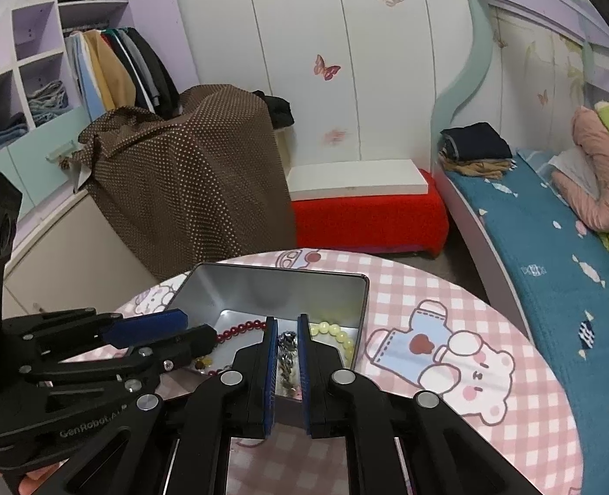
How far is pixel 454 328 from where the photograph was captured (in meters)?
0.20

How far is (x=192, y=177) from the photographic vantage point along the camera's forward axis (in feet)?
2.03

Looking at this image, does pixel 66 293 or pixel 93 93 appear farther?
pixel 93 93

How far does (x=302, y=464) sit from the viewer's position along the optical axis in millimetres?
139

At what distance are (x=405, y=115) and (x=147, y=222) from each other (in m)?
1.23

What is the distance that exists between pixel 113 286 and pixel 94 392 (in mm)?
938

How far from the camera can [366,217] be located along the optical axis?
44.45 inches

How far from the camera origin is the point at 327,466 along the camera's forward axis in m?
0.14

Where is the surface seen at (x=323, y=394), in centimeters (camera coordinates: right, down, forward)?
(0.6, 4.4, 7.3)

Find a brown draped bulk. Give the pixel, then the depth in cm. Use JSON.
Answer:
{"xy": [193, 177], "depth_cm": 62.1}

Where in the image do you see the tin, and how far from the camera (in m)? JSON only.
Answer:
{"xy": [280, 271], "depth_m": 0.198}

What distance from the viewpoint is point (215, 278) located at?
0.23 m

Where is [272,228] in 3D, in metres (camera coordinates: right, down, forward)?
(-0.115, -0.069, 0.955)

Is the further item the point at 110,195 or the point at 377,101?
the point at 377,101

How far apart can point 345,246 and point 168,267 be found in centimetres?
76.7

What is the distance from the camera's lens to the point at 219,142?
671 mm

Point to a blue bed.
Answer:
(550, 251)

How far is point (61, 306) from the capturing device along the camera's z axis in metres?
0.54

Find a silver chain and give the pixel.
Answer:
(288, 351)

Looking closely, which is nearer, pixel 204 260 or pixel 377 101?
pixel 204 260

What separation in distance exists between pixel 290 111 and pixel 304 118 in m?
0.11

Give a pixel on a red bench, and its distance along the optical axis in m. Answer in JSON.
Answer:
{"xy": [367, 221], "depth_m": 1.140}
